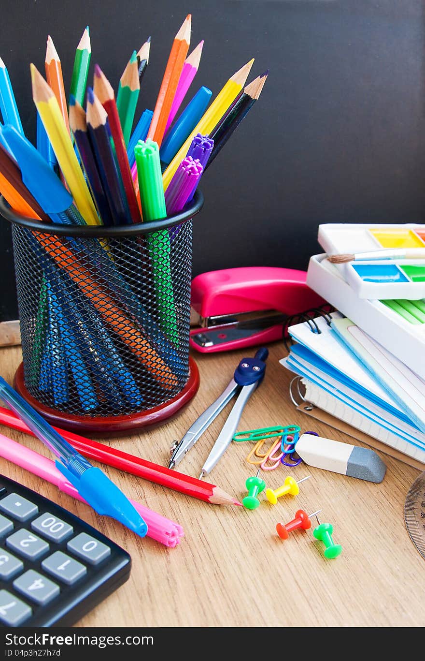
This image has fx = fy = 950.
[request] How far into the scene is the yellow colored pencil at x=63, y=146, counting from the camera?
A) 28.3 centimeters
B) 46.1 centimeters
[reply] B
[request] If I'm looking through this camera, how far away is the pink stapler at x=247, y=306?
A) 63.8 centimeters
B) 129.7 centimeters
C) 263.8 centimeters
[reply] A
